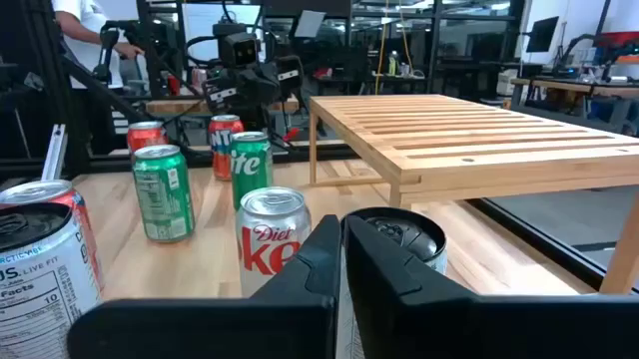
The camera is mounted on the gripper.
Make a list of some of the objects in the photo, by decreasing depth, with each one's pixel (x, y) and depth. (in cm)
- black monitor: [483, 46], 407.1 cm
- red soda can: [141, 135], 55.4 cm
- green Sprite can: [251, 152], 46.8 cm
- green Sprite can: [160, 173], 39.9 cm
- red soda can: [62, 191], 29.1 cm
- wooden slatted rack: [428, 148], 29.0 cm
- silver Diet Coke can: [272, 224], 25.3 cm
- white can with black top: [48, 281], 21.9 cm
- white can with black top: [413, 232], 17.6 cm

